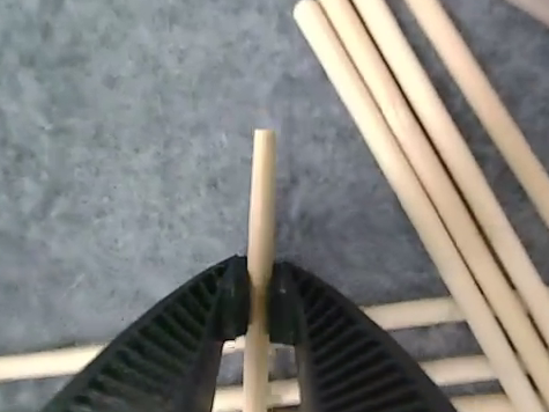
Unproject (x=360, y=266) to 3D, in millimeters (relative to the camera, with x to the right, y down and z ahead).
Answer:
(23, 16, 140)

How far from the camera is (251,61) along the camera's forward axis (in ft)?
0.430

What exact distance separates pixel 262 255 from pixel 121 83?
5.8 cm

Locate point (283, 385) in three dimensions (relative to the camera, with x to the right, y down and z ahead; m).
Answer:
(0.003, 0.049, 0.145)

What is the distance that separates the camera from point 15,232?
0.151m

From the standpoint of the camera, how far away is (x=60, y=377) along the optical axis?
152mm

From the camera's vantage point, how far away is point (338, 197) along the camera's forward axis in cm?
13.9

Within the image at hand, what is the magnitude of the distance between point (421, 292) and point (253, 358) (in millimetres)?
47

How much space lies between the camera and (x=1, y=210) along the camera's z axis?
150 millimetres

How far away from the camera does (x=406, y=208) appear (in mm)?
135

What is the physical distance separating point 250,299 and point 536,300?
2.87 inches

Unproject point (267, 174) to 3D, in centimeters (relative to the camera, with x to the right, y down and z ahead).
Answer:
(-0.2, -0.8, 13.3)

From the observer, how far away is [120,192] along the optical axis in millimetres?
146

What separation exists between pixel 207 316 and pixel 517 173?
8.2 centimetres

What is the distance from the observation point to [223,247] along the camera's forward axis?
144 millimetres

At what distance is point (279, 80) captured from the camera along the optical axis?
132 millimetres

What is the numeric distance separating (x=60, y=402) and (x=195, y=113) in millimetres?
77

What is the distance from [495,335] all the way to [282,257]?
59 mm
